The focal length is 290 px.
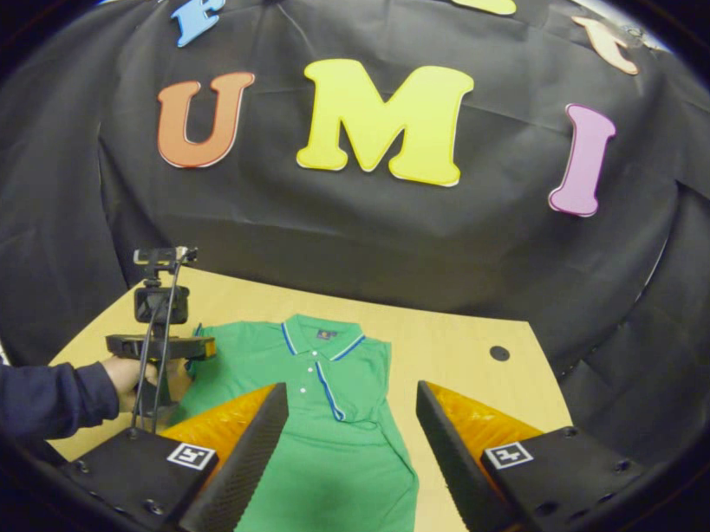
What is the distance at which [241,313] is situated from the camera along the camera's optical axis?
2.039 ft

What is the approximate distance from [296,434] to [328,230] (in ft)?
1.617

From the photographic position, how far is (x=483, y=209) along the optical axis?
565mm

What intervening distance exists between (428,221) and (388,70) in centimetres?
40.7

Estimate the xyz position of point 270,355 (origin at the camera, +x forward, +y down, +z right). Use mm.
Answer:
(513, 202, -167)

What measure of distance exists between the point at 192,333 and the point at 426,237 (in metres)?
0.582

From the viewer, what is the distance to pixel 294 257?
70.4 centimetres

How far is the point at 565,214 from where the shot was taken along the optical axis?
0.519 meters

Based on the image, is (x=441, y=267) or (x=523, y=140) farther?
(x=441, y=267)

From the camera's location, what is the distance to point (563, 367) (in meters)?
0.745

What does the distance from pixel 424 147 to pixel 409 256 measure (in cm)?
28.8

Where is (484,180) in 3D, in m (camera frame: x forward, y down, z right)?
(0.536, -0.210, 0.281)

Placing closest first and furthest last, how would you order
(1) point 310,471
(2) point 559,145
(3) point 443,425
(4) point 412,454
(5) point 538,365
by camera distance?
(3) point 443,425
(1) point 310,471
(4) point 412,454
(2) point 559,145
(5) point 538,365

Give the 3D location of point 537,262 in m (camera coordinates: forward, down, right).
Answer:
(0.598, -0.012, 0.459)

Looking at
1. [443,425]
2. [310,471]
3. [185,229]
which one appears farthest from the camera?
[185,229]

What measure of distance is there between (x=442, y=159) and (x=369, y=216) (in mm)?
217

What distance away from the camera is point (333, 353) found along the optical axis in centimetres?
54.3

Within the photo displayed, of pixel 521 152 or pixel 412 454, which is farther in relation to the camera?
pixel 521 152

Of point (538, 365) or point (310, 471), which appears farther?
point (538, 365)

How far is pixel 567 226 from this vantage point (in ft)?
1.746

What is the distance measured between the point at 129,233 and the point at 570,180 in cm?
130.5

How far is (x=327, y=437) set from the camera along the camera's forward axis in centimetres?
36.1

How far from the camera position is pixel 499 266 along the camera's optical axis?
2.056 ft
